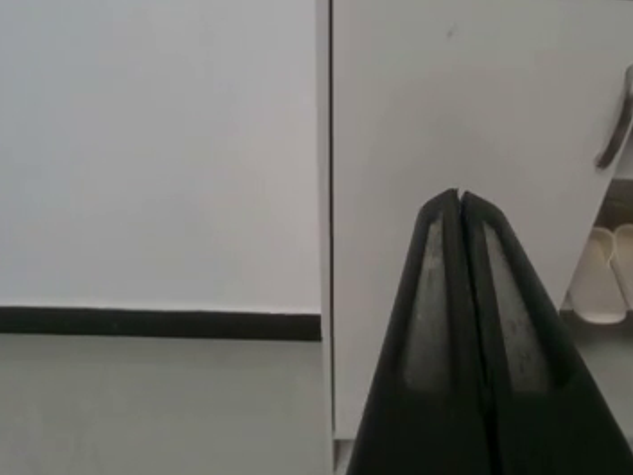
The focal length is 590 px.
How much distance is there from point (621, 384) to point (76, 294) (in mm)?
945

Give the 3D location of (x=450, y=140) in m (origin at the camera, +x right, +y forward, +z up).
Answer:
(0.108, 0.461, 0.078)

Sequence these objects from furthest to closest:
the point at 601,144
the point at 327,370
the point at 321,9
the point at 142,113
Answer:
the point at 142,113, the point at 327,370, the point at 601,144, the point at 321,9

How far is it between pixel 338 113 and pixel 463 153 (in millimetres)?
109

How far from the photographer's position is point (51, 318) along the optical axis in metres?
1.153

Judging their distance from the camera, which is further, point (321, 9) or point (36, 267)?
point (36, 267)

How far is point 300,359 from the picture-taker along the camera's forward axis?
3.673ft

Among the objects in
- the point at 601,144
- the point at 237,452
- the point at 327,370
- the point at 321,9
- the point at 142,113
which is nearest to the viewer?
the point at 321,9

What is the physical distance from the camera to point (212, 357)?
3.723 ft

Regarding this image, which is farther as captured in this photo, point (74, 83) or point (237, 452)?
point (237, 452)

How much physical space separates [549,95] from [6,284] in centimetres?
99.5

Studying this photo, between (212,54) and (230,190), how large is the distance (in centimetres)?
22.1

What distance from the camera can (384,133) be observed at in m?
0.457

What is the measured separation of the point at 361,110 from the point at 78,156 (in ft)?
1.907

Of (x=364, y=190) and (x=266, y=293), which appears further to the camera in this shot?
(x=266, y=293)

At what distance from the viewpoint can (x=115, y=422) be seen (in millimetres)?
1053

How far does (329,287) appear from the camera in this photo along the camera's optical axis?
584 mm

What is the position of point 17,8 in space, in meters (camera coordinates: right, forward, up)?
(-0.345, 0.748, 0.269)

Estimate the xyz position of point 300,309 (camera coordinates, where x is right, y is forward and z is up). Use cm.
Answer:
(-2.6, 110.1, -13.2)

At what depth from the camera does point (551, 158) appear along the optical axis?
0.471 meters

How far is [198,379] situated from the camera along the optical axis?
1102mm

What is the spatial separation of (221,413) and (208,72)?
0.583 meters

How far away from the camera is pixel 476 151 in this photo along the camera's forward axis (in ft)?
1.536
